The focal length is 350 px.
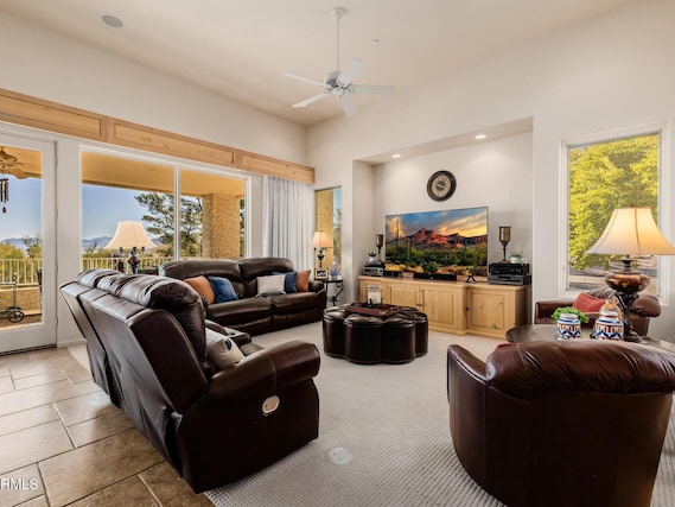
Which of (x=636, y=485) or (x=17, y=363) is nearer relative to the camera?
(x=636, y=485)

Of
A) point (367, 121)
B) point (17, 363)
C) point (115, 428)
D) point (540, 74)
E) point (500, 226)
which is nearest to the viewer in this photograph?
point (115, 428)

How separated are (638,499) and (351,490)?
1175 mm

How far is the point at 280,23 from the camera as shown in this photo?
3920mm

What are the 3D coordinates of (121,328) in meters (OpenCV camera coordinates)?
(-0.99, 0.34, 1.58)

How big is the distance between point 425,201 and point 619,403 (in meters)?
4.87

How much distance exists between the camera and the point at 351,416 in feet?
7.97

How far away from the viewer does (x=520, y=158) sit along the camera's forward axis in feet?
16.2

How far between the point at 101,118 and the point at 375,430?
15.9 ft

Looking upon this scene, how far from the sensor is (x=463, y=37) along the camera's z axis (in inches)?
165

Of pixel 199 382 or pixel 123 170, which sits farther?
pixel 123 170

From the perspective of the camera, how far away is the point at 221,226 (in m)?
5.98

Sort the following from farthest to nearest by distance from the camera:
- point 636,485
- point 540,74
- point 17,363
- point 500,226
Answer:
point 500,226
point 540,74
point 17,363
point 636,485

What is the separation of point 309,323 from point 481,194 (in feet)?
10.7

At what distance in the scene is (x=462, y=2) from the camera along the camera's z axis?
3.58m

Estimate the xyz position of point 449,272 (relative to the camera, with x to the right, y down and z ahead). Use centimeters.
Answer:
(171, 29, 537)

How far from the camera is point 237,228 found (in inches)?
245

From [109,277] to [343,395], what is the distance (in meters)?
1.86

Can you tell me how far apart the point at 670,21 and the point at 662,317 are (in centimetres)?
286

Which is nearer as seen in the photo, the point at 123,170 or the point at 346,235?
the point at 123,170

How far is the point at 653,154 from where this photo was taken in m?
3.65

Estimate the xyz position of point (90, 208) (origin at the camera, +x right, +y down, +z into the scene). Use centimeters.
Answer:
(-326, -60, 456)

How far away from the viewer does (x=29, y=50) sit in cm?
389
